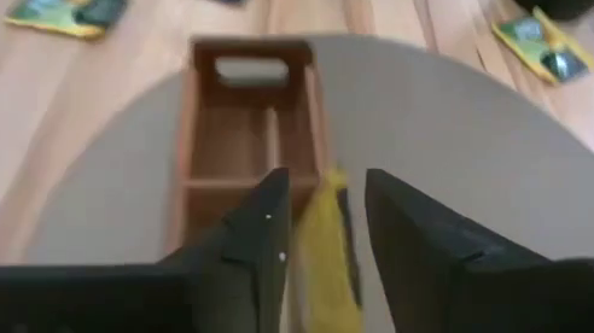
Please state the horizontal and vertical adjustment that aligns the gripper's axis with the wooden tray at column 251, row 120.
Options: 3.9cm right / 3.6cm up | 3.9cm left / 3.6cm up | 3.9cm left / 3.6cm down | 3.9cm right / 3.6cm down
3.9cm left / 3.6cm down
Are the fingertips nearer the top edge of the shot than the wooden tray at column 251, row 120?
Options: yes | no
no
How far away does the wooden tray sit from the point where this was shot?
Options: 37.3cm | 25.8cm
25.8cm
